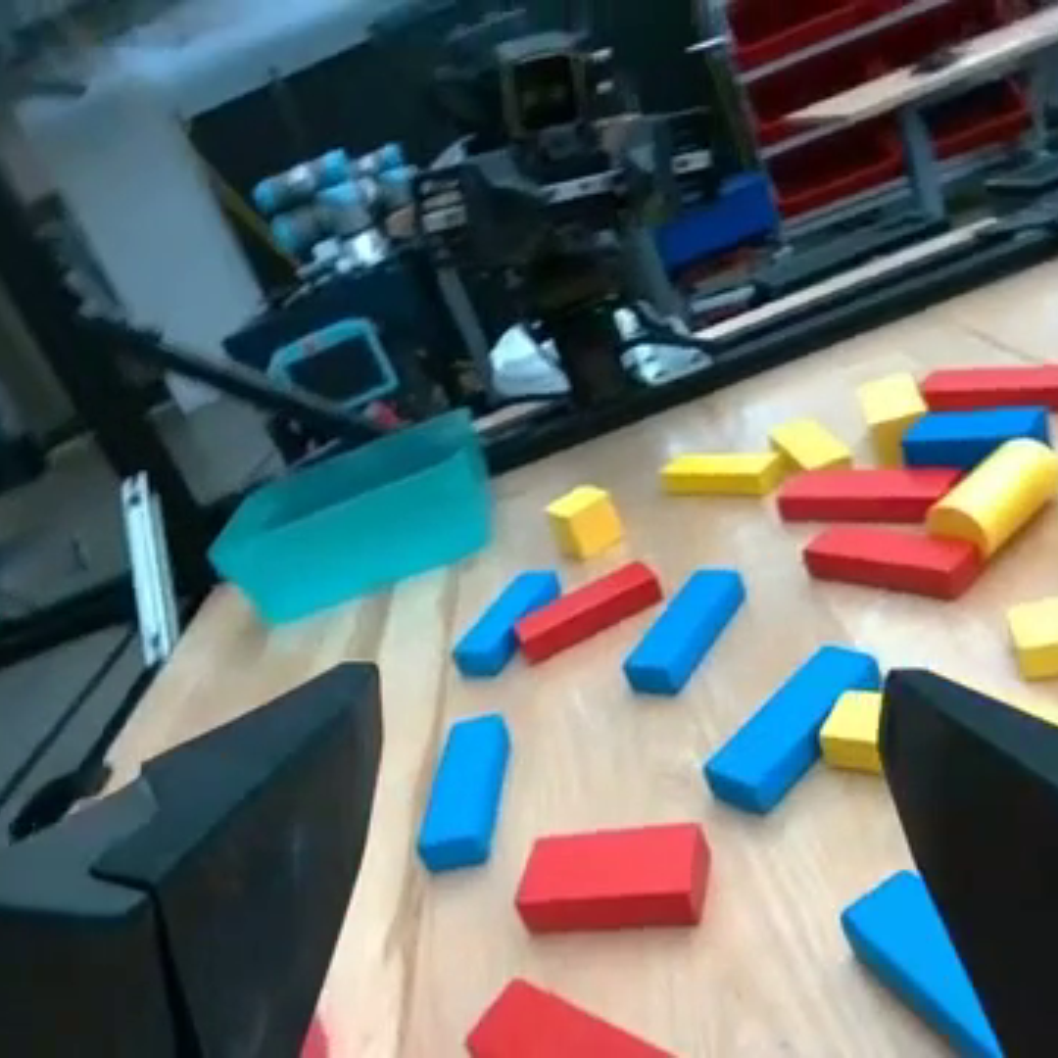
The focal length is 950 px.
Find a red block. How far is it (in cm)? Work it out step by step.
Position in the image: (612, 880)
Edges: (520, 883), (705, 873)
Size in pixels = √((705 - 520)² + (883 - 873)²) = 185 px
Actual size ≈ 6.3 cm
Distance from the camera = focal length · actual size / size in pixels = 950 · 6.3 / 185 = 32.4 cm
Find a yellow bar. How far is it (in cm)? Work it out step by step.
Position in the image: (991, 504)
Edges: (972, 470), (1022, 524)
Size in pixels = √((1022 - 972)² + (524 - 470)²) = 74 px
Actual size ≈ 3.1 cm
Distance from the camera = focal length · actual size / size in pixels = 950 · 3.1 / 74 = 39.8 cm
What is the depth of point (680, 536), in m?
0.538
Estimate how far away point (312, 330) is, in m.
2.802
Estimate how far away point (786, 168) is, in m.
4.499
